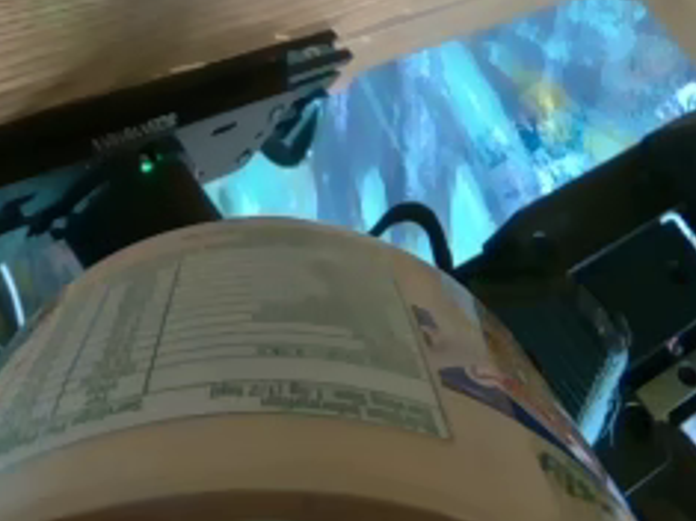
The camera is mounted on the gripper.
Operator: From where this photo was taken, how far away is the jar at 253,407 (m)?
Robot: About 0.074 metres.
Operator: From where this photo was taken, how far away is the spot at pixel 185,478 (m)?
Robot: About 0.066 metres.
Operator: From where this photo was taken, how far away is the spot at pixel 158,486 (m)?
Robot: About 0.065 metres.
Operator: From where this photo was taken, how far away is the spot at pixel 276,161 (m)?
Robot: About 0.547 metres.
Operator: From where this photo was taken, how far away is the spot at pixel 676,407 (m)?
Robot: About 0.262 metres.
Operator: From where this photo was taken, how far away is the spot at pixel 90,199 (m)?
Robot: About 0.388 metres.
